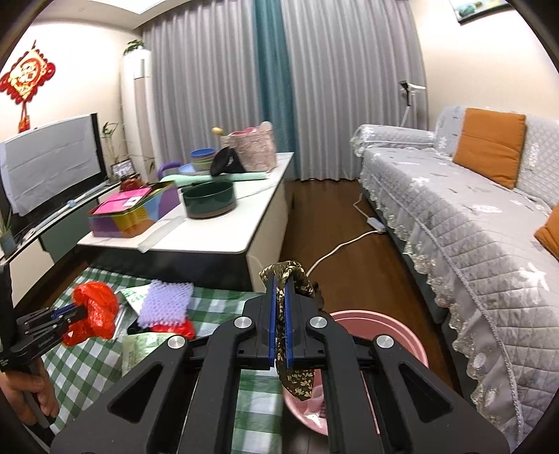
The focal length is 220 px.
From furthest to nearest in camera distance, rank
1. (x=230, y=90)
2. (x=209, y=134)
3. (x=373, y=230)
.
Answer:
(x=209, y=134), (x=230, y=90), (x=373, y=230)

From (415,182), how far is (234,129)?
1833 millimetres

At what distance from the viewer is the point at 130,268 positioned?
444mm

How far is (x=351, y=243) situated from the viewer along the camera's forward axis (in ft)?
3.56

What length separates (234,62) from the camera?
5.396ft

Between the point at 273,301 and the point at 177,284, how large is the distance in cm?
39.3

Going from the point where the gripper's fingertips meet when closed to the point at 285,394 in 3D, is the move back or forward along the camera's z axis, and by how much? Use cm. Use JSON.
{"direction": "forward", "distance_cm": 10.1}

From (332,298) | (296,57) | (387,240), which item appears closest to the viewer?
(332,298)

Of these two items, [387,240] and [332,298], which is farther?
[387,240]

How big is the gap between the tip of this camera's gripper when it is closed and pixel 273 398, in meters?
0.20

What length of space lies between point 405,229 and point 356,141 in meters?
1.02

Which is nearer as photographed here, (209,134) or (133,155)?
(133,155)

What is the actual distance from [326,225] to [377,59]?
5.916 feet

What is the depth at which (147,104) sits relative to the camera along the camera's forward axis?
1564mm

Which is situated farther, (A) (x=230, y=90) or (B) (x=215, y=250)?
(A) (x=230, y=90)

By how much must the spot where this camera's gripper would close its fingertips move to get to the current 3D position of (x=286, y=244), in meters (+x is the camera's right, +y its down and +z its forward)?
(0.039, 0.045, 1.015)

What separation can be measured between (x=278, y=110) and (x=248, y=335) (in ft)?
6.85

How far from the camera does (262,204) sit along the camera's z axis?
553 mm

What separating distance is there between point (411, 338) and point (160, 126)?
2.63 meters

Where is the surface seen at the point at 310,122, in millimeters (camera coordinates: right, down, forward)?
(305, -1045, 1903)

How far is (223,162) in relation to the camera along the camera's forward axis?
2.435 feet

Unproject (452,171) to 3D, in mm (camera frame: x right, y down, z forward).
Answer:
(839, -277, 760)

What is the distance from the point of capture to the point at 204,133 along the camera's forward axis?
2038 millimetres

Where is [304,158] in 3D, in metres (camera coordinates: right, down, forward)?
(0.253, -0.718, 2.095)

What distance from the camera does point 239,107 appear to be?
1878 mm

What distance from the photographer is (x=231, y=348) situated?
0.203 feet

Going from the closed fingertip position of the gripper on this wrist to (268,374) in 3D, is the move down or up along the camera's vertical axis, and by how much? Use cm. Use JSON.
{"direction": "down", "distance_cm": 16.7}
